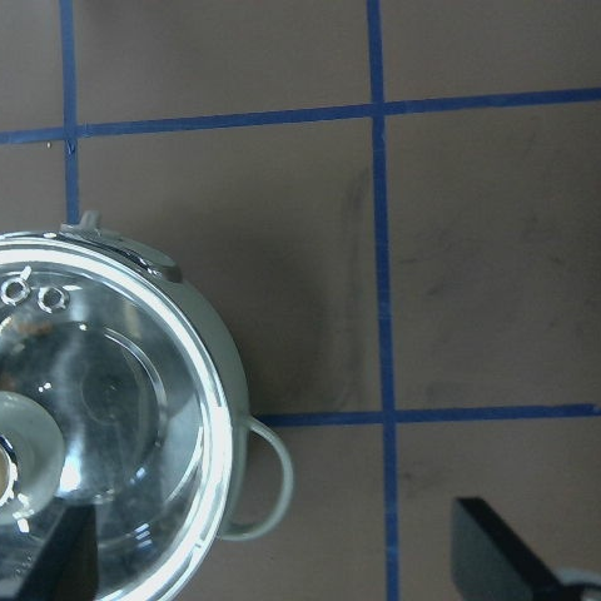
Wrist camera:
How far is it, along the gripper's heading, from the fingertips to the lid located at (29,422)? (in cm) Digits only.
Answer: 13.2
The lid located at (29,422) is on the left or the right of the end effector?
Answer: left
